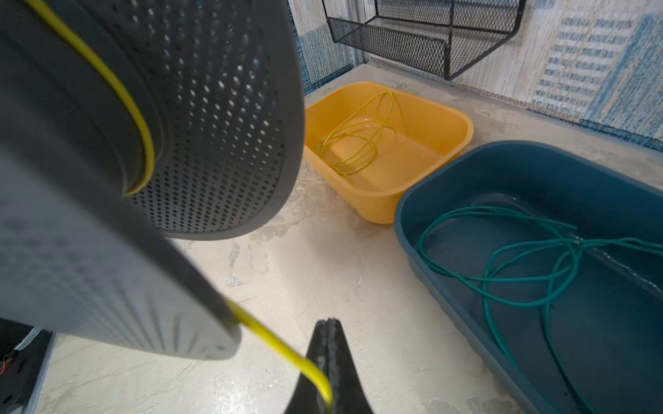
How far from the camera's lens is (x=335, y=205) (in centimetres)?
32.6

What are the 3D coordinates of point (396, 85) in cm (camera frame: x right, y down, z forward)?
(14.5, -23.4, 49.1)

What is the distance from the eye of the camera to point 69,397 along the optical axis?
25.7 centimetres

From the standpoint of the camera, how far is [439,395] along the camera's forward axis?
0.177 meters

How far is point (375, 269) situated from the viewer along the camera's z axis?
253 mm

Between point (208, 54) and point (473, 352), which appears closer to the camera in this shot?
point (208, 54)

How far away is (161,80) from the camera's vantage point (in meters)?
0.079

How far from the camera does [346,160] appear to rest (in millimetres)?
371

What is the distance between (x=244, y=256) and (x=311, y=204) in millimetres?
113

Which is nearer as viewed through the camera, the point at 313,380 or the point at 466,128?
the point at 313,380

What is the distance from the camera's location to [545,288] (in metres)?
0.197

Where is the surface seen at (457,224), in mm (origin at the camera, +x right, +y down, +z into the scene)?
(141, 21, 254)

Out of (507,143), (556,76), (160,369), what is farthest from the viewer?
(556,76)

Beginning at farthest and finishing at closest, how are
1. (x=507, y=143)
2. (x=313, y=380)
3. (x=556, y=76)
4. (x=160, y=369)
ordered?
(x=556, y=76)
(x=160, y=369)
(x=507, y=143)
(x=313, y=380)

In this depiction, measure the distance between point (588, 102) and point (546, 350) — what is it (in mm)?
317

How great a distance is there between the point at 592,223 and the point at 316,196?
28.6cm

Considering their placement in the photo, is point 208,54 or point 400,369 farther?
point 400,369

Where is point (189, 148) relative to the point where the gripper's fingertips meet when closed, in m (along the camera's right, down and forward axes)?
(-0.056, -0.072, 0.002)

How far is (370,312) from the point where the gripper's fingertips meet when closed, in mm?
147

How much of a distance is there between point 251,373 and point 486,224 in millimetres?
274

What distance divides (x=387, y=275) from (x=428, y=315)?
50mm

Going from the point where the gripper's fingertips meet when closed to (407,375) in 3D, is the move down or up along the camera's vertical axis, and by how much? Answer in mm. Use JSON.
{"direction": "down", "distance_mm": 80}

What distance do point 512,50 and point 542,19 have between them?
4.6cm

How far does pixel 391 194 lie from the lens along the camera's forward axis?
226 millimetres

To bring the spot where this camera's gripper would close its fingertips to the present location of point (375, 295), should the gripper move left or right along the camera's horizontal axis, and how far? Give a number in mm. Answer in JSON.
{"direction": "right", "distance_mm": 49}

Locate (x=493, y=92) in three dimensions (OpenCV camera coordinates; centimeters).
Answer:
(28.6, -18.0, 40.3)

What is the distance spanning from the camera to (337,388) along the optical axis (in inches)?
2.45
